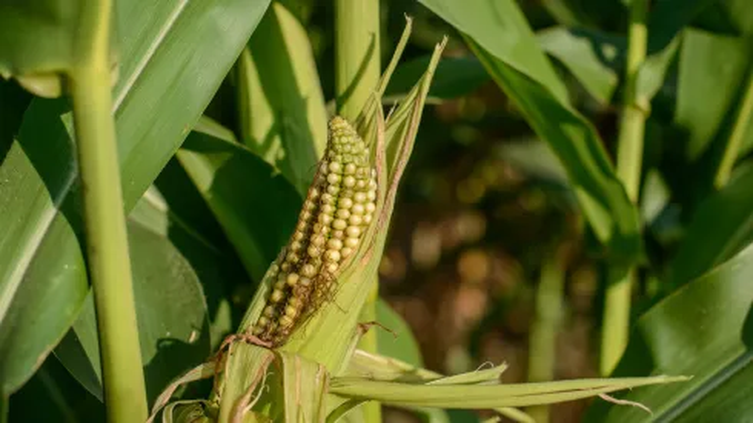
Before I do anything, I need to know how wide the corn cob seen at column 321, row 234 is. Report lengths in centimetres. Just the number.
3.9

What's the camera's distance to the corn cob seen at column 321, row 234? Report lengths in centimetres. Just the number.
99.2

